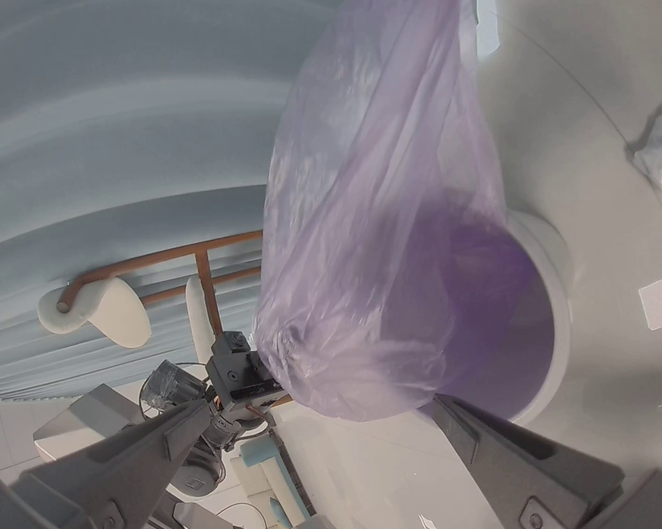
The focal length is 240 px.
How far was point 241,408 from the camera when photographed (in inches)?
6.89

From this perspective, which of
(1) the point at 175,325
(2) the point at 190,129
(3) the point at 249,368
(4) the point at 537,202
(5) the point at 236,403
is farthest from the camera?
(1) the point at 175,325

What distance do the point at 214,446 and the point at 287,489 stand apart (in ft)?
12.95

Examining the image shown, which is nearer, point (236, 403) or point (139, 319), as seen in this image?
point (236, 403)

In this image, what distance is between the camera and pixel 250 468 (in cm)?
288.9

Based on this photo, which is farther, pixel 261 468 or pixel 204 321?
pixel 261 468

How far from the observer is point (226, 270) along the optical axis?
2.697 feet

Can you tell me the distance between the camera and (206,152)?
0.36 m

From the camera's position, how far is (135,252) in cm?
43.6

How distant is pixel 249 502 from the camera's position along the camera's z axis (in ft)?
8.57

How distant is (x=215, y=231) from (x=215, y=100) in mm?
284

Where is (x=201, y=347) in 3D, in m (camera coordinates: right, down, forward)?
(-0.259, 0.161, 0.428)

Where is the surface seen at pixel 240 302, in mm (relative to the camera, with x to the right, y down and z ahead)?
(-422, 170, 1073)

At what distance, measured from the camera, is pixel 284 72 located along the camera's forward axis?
9.78 inches

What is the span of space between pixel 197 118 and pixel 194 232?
24.7 cm

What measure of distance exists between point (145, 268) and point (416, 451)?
952mm

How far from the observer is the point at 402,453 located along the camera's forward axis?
2.020 ft

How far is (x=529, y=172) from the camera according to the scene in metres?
0.28

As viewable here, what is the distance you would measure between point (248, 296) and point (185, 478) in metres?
0.91

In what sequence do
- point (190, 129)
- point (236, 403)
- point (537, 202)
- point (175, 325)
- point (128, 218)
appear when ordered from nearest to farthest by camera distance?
point (236, 403)
point (537, 202)
point (190, 129)
point (128, 218)
point (175, 325)

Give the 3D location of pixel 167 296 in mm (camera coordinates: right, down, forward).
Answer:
(-555, 98, 717)

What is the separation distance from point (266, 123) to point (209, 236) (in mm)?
273

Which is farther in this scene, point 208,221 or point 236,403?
point 208,221
